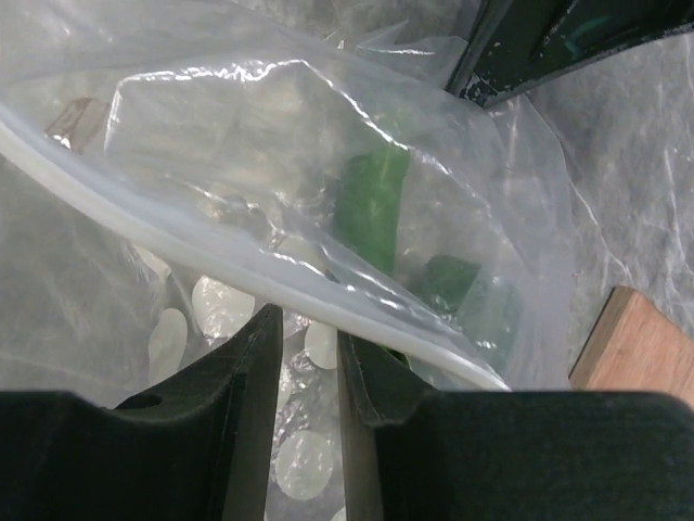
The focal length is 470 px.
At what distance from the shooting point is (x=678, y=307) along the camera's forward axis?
35.2 centimetres

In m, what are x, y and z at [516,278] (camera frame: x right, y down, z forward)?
(0.098, 0.010, 0.278)

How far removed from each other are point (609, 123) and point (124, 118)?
11.16 inches

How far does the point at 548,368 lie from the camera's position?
0.974ft

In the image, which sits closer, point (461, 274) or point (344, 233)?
point (344, 233)

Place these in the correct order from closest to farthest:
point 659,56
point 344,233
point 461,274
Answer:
point 344,233 < point 461,274 < point 659,56

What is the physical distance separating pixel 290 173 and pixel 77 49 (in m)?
0.099

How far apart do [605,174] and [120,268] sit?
28.9 centimetres

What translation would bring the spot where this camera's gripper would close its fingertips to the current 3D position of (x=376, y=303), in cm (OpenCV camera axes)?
(2.7, 0.3, 8.8)

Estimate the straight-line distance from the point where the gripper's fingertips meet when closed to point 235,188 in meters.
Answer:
0.087

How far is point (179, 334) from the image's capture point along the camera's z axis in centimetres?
20.7

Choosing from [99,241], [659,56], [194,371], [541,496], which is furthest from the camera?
[659,56]

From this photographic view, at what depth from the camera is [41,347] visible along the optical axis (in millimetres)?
185

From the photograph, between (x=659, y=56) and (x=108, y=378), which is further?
(x=659, y=56)

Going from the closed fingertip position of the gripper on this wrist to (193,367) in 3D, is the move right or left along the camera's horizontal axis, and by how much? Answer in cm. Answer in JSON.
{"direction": "left", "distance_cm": 1.8}

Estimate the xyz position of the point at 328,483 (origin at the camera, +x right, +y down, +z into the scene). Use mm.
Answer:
(-10, 117, 246)

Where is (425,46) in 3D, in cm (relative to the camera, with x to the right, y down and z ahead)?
(4.0, -11.0, 24.2)

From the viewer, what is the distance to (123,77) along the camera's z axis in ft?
0.609

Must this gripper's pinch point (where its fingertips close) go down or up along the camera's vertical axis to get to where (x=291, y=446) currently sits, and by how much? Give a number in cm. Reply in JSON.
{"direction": "down", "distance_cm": 7.4}

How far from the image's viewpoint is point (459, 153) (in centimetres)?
25.5

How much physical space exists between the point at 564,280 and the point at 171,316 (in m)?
0.233

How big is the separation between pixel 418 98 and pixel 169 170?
129 mm

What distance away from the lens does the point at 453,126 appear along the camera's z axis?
25.2cm

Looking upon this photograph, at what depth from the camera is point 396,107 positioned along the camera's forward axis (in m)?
0.237

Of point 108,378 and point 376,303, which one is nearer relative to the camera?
point 108,378

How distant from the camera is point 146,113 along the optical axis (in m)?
0.190

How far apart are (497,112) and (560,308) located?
0.417ft
